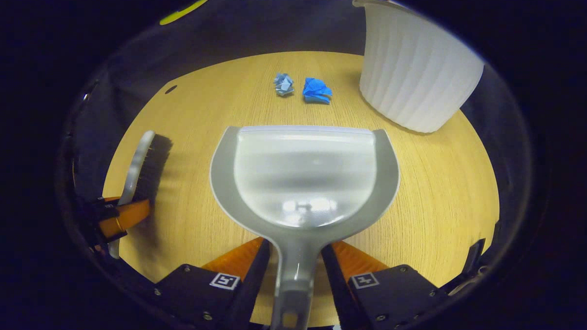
measured depth of the grey dustpan near (305,174):
17.2 cm
depth order the spot at pixel (400,194) vs the spot at pixel (245,100) - farther:
The spot at pixel (245,100)
the spot at pixel (397,253) z distance from camera:
12.8 cm
